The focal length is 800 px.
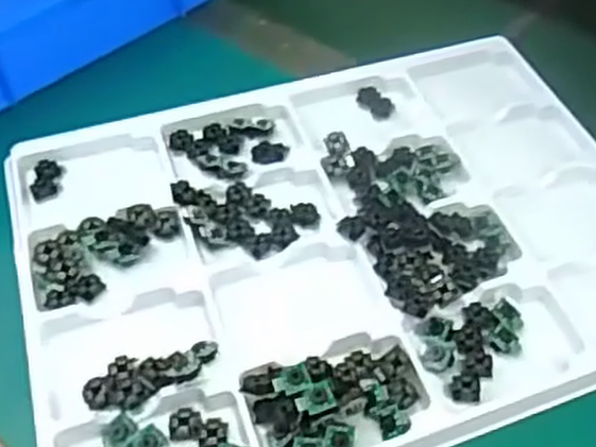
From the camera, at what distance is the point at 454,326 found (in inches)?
16.98

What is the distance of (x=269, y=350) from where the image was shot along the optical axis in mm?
426

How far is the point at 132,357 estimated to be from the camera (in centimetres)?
43.2

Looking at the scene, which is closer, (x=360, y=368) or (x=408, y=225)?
(x=360, y=368)

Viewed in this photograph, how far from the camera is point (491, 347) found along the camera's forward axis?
42.3 centimetres

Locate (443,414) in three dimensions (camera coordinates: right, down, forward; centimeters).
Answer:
(7.3, 9.5, 40.1)

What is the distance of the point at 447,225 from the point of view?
1.557 ft

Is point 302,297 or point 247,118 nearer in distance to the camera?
point 302,297

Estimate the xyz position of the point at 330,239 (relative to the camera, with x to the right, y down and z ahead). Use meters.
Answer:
(0.020, 0.009, 0.475)

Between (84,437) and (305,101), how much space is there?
0.871ft

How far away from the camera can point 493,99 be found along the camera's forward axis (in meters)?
0.554

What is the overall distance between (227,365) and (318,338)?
48 mm

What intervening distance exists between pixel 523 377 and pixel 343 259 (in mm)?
122

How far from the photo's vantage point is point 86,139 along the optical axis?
1.781 ft

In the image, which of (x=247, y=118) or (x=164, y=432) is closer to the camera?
(x=164, y=432)

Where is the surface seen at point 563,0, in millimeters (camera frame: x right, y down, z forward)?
(242, -203, 697)

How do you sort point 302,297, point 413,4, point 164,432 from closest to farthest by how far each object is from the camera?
point 164,432 < point 302,297 < point 413,4

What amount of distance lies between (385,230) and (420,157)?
2.85 inches

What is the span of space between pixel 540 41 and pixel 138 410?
1.322 ft

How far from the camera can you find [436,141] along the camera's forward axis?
525 millimetres

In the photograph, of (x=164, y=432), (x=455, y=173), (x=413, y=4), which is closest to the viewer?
(x=164, y=432)

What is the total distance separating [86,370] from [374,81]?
279 mm

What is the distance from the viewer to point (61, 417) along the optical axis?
0.413 m
